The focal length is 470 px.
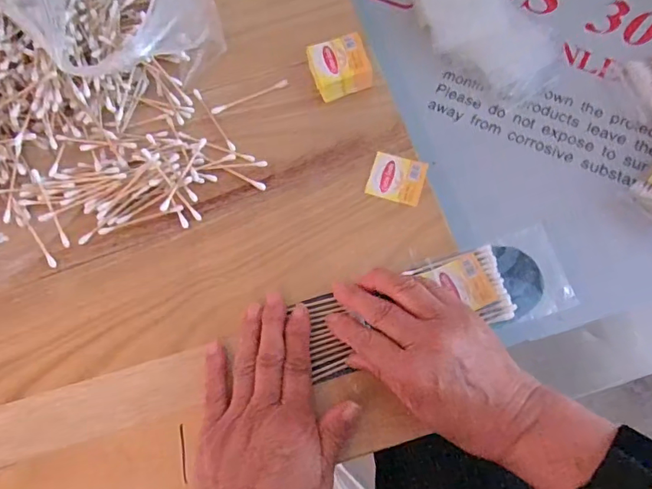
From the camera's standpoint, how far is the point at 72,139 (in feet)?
1.28

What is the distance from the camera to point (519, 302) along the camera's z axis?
0.34 metres

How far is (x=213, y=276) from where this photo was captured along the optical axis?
363 mm

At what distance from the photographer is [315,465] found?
0.939 ft

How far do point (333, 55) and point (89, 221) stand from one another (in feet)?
0.78

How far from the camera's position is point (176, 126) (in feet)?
1.31

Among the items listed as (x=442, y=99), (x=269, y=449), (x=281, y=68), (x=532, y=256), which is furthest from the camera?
(x=442, y=99)

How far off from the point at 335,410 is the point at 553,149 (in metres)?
0.32

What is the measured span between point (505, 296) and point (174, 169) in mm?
273

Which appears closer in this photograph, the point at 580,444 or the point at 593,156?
the point at 580,444

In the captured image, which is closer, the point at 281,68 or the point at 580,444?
the point at 580,444

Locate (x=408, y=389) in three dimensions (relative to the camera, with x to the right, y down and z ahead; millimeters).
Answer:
(48, 86, 278)

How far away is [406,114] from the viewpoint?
46.1cm

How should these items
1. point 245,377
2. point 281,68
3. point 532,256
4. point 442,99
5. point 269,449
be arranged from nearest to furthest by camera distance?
1. point 269,449
2. point 245,377
3. point 532,256
4. point 281,68
5. point 442,99

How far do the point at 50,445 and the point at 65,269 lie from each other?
0.423 ft

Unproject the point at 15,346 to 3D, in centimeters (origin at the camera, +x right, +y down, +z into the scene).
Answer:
(-23.5, 7.8, 35.6)

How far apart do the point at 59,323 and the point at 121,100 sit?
0.19 metres

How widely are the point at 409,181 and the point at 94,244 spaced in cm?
25.8

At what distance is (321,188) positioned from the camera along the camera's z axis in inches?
14.96

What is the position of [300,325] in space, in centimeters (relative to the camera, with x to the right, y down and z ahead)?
(-1.8, 5.7, 33.4)

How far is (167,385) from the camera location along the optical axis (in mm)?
334

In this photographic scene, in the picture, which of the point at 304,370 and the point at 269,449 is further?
the point at 304,370

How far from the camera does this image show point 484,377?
0.912ft
